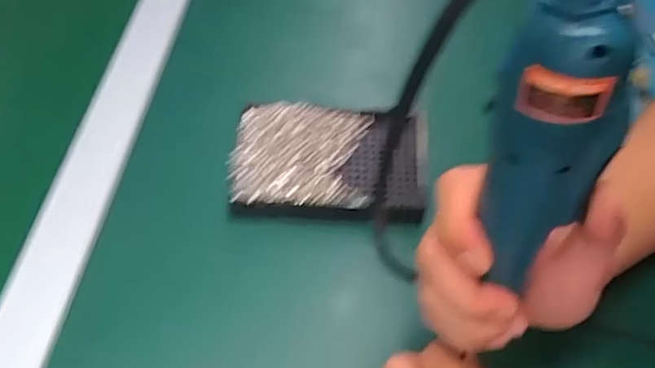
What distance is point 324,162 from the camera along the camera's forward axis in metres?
0.434

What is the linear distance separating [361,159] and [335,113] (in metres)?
0.041

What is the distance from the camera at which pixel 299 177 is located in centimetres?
42.0

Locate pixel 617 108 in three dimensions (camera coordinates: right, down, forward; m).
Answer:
(0.096, -0.025, 0.194)

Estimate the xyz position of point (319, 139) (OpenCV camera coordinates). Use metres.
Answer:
(-0.006, -0.033, 0.440)

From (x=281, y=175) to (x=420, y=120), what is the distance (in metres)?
0.115

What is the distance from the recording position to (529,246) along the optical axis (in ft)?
0.828

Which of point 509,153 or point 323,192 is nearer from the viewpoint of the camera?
point 509,153

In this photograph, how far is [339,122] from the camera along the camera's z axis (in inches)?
17.70

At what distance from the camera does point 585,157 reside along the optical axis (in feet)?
0.681

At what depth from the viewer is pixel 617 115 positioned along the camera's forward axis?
0.643ft

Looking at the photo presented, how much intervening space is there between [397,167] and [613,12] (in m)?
0.268

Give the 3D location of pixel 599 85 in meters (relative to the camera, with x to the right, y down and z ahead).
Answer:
(0.083, -0.030, 0.179)

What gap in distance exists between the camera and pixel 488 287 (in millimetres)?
264

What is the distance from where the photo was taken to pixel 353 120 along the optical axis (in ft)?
1.483

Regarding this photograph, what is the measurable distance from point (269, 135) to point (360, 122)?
0.235 ft

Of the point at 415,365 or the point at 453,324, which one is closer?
the point at 453,324

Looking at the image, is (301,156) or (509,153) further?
(301,156)

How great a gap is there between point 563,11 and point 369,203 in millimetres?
254

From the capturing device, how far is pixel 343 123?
0.450 m

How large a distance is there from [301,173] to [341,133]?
48 mm

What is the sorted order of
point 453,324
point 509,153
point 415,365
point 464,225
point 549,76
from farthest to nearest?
point 415,365 → point 453,324 → point 464,225 → point 509,153 → point 549,76

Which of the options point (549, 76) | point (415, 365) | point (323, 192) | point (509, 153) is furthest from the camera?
point (323, 192)
